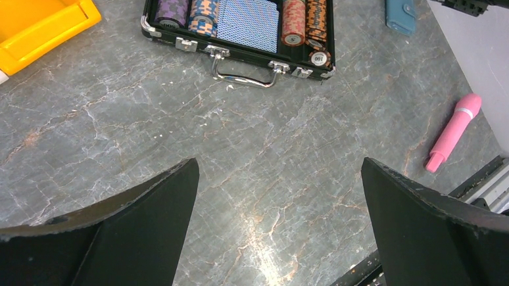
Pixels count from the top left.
Q: Direction check: does moving the poker-chip case at (287, 62) to the yellow bin at (35, 0) mean going left or right in the image?
(a) left
(b) right
A: a
Q: For the poker-chip case at (287, 62) to reach the yellow bin at (35, 0), which vertical direction in the image does it need to move?
(a) down
(b) up
A: b
